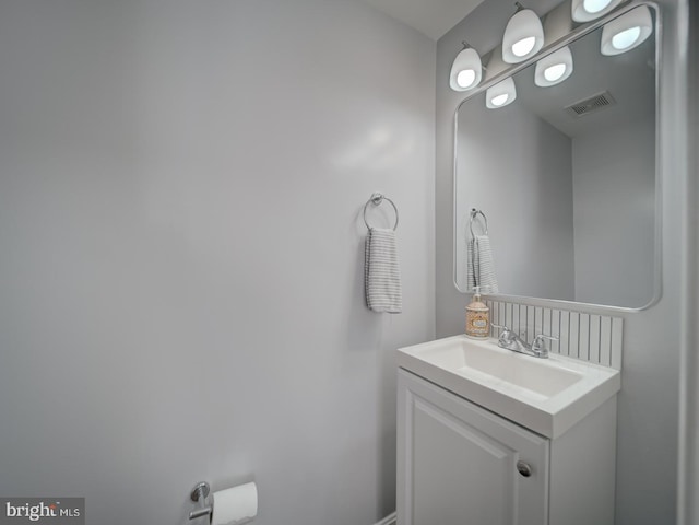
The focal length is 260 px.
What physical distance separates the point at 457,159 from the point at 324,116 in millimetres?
710

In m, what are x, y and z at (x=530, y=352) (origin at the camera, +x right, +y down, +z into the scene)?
(0.69, 0.35, 1.00)

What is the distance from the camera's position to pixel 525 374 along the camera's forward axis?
0.96m

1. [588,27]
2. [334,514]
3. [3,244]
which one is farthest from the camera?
[334,514]

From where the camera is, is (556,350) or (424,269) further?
(424,269)

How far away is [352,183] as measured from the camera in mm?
1188

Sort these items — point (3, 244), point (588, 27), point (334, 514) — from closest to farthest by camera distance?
point (3, 244), point (588, 27), point (334, 514)

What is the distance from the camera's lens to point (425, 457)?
3.07 feet

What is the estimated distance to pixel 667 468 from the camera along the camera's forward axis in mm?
733

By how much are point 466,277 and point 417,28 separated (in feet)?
4.37

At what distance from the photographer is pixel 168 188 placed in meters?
0.85

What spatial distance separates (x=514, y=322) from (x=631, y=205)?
0.56 meters

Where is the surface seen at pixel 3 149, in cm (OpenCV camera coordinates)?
(-91, -30, 68)

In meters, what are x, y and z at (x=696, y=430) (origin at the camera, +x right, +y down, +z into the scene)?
(0.94, 0.46, 0.71)

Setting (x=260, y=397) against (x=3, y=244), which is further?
(x=260, y=397)

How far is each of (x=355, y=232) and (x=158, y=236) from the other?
2.42 feet

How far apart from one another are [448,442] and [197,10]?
5.49 ft

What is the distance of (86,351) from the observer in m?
0.76

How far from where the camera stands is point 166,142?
0.85m

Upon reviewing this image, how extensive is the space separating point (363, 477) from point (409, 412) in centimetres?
51

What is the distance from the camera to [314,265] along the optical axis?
1105 mm

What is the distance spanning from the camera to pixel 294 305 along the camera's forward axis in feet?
3.49
